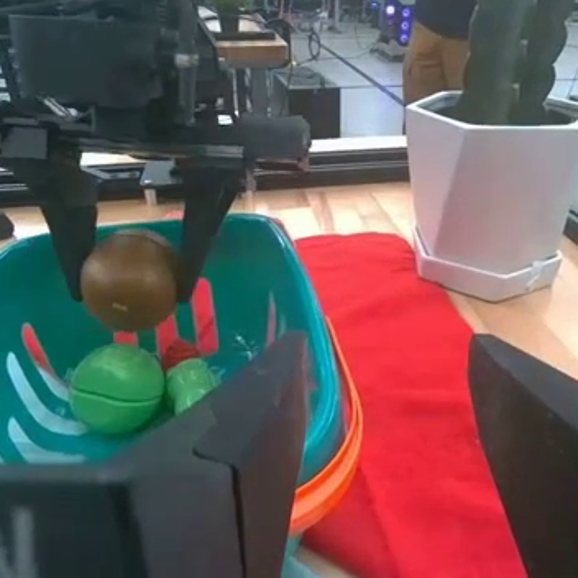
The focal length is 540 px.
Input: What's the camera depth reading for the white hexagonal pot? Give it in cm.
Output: 38.0 cm
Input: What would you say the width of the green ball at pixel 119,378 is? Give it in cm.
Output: 4.7 cm
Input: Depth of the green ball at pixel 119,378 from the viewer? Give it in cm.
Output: 28.7 cm
